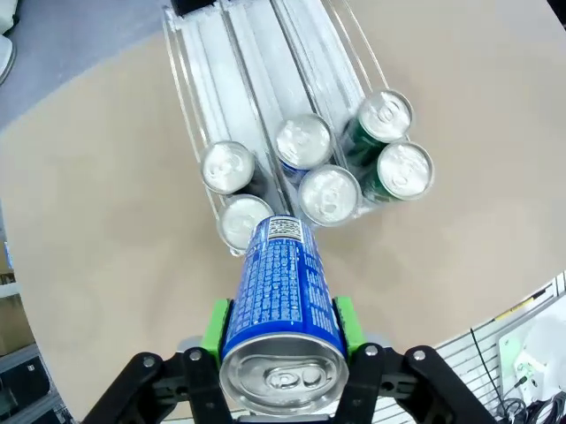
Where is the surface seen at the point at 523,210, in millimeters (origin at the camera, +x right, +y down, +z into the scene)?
(366, -5, 392)

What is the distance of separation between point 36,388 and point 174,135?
1.638m

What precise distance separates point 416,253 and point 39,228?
601mm

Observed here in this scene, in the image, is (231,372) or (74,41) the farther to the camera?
(74,41)

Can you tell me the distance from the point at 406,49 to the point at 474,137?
0.164 m

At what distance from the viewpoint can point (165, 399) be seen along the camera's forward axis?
3.72 inches

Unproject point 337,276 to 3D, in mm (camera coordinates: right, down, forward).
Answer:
(68, 81, 405)

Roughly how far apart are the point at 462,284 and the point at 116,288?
0.506 meters

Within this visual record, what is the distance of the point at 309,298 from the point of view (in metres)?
0.124

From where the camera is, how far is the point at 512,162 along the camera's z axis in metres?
0.394

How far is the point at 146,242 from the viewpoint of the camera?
0.419 m

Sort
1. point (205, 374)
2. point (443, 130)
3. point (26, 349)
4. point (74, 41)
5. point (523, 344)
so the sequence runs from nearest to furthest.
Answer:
point (205, 374)
point (443, 130)
point (523, 344)
point (26, 349)
point (74, 41)

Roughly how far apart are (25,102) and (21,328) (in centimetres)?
129.7

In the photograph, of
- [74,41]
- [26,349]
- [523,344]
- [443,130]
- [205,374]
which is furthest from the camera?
[74,41]

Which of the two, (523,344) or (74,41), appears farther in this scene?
(74,41)

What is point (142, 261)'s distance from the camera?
419 millimetres

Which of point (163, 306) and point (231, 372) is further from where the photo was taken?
point (163, 306)

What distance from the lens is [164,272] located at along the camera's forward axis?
417mm

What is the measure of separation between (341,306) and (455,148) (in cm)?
36.5

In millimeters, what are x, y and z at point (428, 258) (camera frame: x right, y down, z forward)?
(195, 60, 399)

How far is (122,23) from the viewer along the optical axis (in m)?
1.363

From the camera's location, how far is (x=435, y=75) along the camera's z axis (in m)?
0.401

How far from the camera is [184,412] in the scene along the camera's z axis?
16.20 inches
